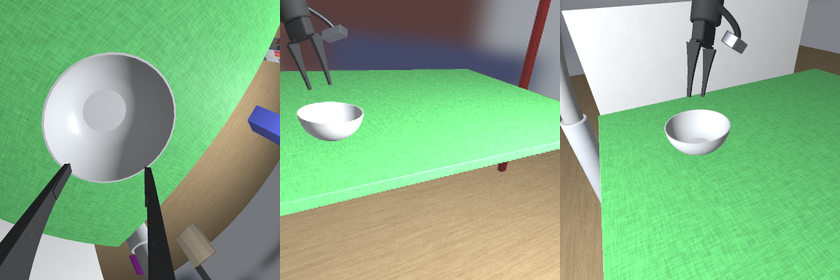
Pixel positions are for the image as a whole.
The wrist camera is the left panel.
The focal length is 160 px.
**Tell me if the bowl @ (108, 117) is beyond 0.16 m from the camera. Write 1 for yes and 0 for no.**
1

**What depth would a depth sensor at the camera report for point (182, 217)? Answer in m. Round it. Just the number.**
2.2

**If I'm looking through this camera, how far away is point (50, 164)? Answer in m. Round it. Just the number.**
0.3

